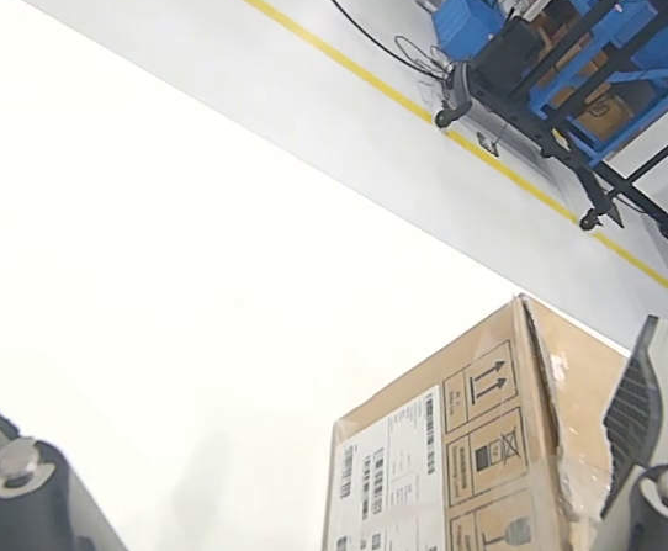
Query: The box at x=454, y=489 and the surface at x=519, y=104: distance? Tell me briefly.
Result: As the crow flies, the box at x=454, y=489 to the surface at x=519, y=104 is 286.1cm.
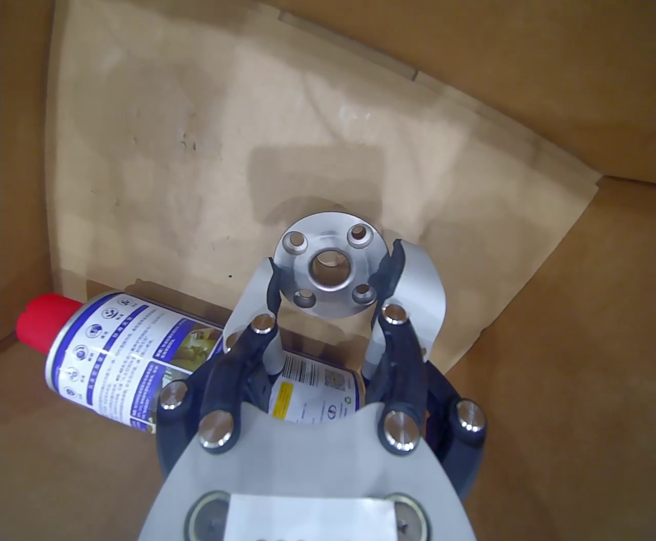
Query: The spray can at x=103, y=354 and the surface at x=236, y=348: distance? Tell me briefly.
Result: As the crow flies, the spray can at x=103, y=354 to the surface at x=236, y=348 is 7.9cm.
